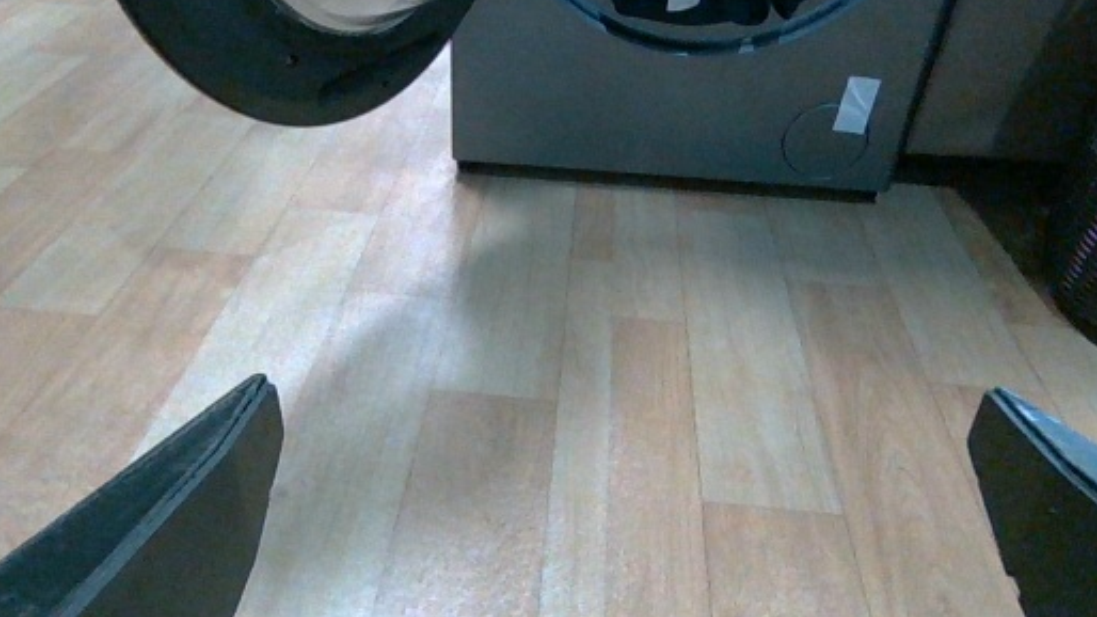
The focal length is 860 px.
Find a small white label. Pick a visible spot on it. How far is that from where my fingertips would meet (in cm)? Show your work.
Where the fingertips would meet: at (625, 408), depth ≈ 10.2 cm
Small white label: at (861, 97), depth ≈ 112.0 cm
Forward = object depth - fingertip depth = 112.0 - 10.2 = 101.8 cm
Right of the fingertips ≈ 41.4 cm
Down from the fingertips ≈ -22.5 cm
Total distance = √(forward² + right² + down²) = √(101.8² + 41.4² + (-22.5)²) = 112.2 cm
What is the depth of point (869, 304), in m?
1.025
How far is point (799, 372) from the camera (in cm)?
91.5
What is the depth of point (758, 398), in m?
0.880
